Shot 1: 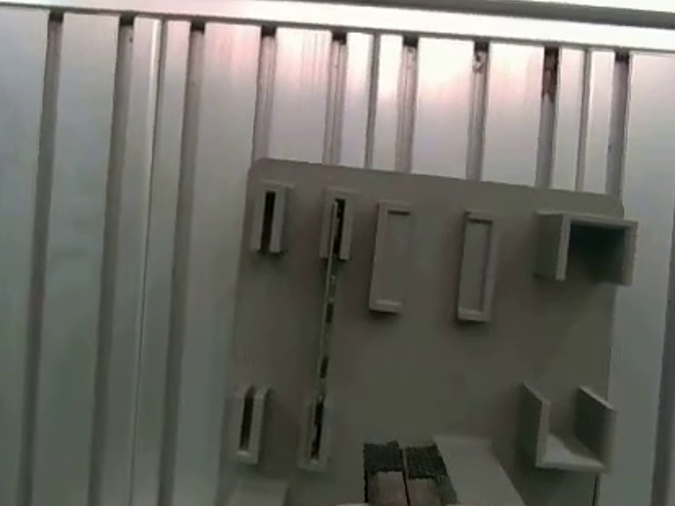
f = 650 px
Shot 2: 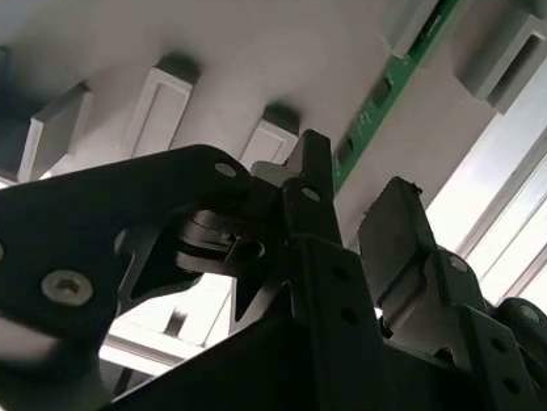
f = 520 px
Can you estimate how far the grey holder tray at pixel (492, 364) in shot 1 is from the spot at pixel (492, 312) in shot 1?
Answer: about 1.1 inches
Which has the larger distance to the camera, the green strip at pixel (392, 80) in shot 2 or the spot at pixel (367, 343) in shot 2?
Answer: the green strip at pixel (392, 80) in shot 2
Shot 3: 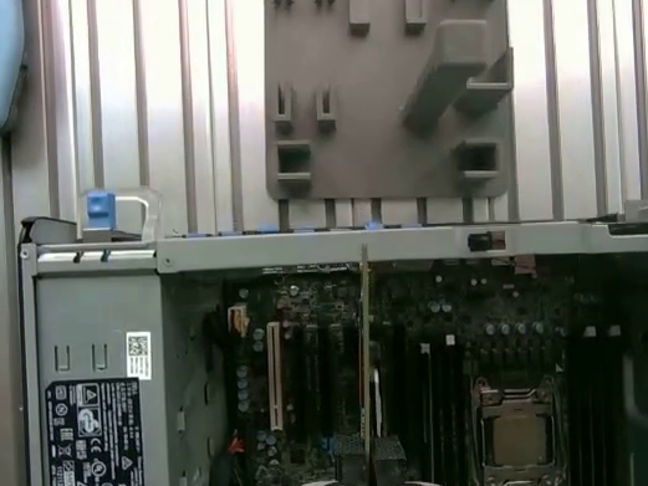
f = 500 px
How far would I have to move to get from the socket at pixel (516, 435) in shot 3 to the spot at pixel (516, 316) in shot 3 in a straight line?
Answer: about 3.8 inches
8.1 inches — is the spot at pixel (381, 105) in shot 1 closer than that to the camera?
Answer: no
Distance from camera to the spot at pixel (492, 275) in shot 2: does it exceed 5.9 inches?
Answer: yes
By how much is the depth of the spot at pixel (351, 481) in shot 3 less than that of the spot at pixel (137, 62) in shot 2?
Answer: 3.4 inches
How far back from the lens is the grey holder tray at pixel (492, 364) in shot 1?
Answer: about 13.9 inches
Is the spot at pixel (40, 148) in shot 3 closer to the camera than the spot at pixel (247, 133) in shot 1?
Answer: no
